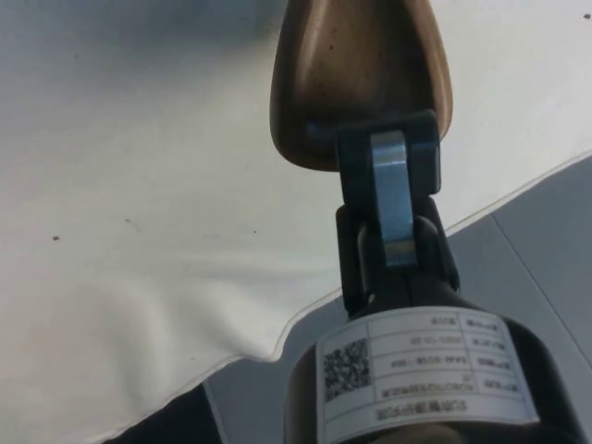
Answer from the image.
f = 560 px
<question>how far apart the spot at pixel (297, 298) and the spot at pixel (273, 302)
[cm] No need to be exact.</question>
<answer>roughly 3 centimeters</answer>
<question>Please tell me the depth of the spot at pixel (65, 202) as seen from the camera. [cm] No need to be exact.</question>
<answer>The camera is 31 centimeters from the spot at pixel (65, 202).</answer>
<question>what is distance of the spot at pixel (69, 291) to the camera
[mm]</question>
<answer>Depth: 393 millimeters.</answer>
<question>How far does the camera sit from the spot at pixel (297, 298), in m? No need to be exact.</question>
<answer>Depth: 0.57 meters.</answer>
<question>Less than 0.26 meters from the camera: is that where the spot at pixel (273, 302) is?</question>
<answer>No</answer>
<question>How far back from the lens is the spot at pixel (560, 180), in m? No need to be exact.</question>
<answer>0.90 meters from the camera.</answer>
